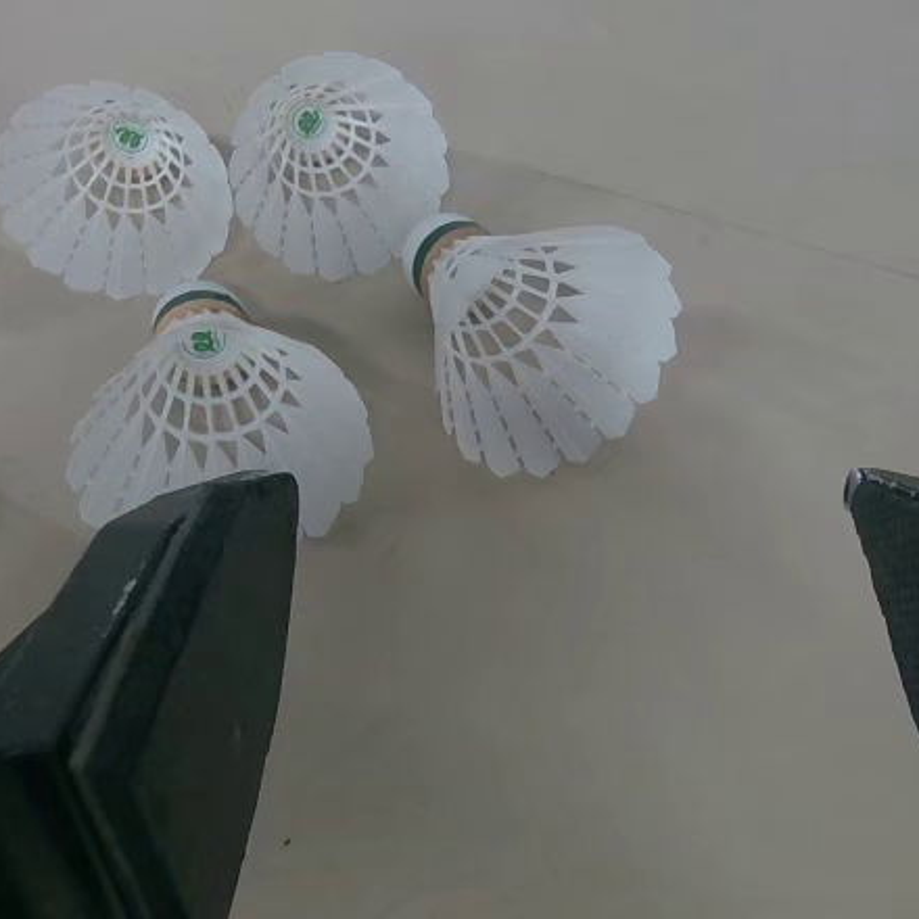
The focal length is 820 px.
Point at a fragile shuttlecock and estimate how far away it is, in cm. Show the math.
Pixel: (554, 322)
Endpoints: (527, 470), (545, 233)
Size in the image = √((545 - 527)² + (470 - 233)²) = 238 px
Real size ≈ 5.9 cm
Distance from the camera = focal length × real size / size in the image = 820 × 5.9 / 238 = 20.3 cm
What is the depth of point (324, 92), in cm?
24.5
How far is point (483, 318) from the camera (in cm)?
20.6
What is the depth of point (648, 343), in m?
0.197
